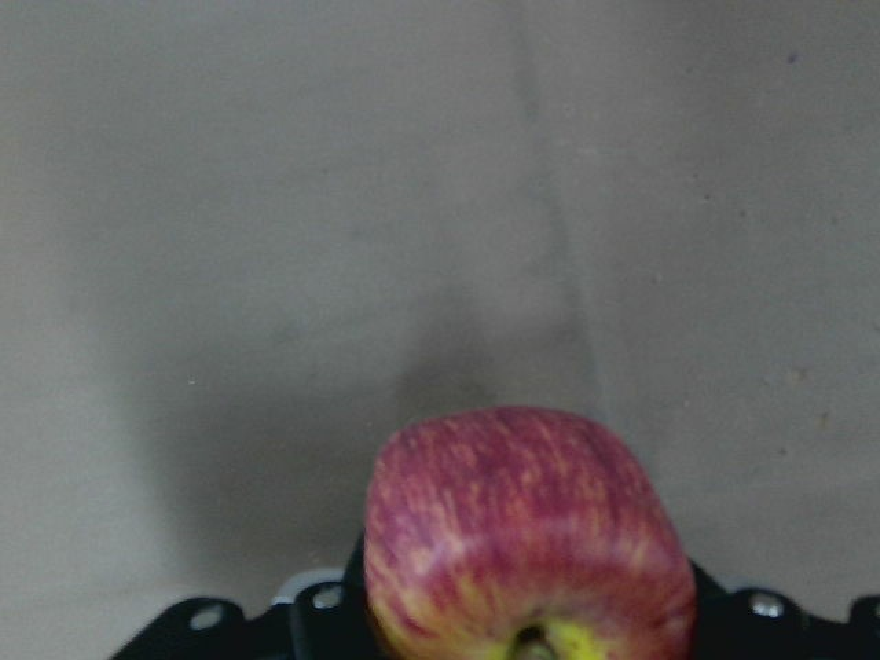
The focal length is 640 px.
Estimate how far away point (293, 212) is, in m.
0.161
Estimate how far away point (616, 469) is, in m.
0.118
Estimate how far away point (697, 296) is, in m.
0.160
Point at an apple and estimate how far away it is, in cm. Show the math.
Position in the image: (520, 539)
Edge pixels: (365, 533), (675, 533)
Span in the image = 675 − 365 = 310 px
Physical span ≈ 5.6 cm
Distance = focal length × physical span / span in the image = 640 × 5.6 / 310 = 11.6 cm
